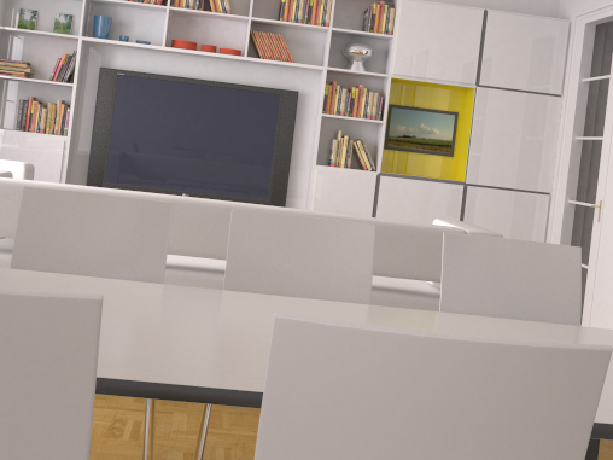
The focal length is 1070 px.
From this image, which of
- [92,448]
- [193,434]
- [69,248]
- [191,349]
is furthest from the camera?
[193,434]

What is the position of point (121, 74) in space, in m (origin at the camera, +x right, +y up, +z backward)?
(-1.53, 1.29, -8.81)

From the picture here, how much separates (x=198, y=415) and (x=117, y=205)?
53.1 inches

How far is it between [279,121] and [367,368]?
759 cm

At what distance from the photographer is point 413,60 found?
8.79m

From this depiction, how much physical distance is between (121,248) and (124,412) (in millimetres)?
1226

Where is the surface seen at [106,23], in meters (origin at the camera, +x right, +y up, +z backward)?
(-1.63, 1.68, -8.65)

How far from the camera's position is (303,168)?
9094 mm

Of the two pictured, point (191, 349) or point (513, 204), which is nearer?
point (191, 349)

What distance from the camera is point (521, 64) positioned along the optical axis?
888 centimetres

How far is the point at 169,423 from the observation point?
4.34 m

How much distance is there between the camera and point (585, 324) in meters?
7.91

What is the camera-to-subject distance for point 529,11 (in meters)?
9.23

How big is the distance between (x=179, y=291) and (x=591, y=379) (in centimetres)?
162

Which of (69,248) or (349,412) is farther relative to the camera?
(69,248)

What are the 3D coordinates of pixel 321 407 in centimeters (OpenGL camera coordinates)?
(2, -24, -149)

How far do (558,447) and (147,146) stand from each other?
7.61m

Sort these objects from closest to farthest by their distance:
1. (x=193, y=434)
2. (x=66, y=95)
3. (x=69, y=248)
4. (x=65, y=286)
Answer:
(x=65, y=286), (x=69, y=248), (x=193, y=434), (x=66, y=95)

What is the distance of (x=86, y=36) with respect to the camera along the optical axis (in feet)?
29.0

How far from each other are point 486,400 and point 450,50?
24.9 ft

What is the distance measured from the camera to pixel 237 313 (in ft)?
8.84

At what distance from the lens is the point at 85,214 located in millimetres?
3440

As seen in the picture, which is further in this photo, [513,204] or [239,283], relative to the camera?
[513,204]
